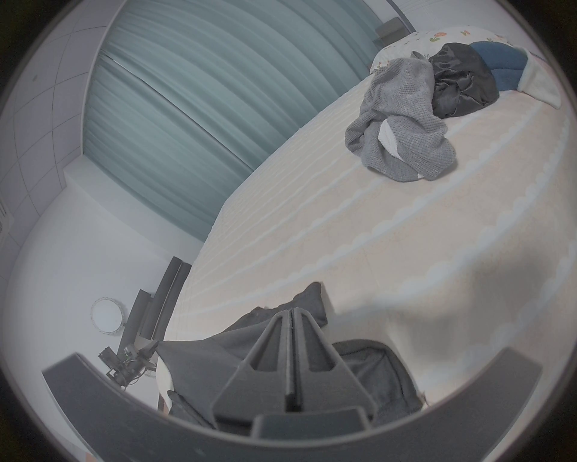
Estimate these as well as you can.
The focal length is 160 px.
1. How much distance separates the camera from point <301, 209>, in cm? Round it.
32 centimeters
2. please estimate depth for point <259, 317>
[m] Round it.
0.22 meters
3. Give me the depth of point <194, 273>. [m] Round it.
0.76 meters
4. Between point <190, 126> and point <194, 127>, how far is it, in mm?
41 millimeters
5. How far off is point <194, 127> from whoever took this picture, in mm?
1127 millimeters
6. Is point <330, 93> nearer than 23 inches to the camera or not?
nope
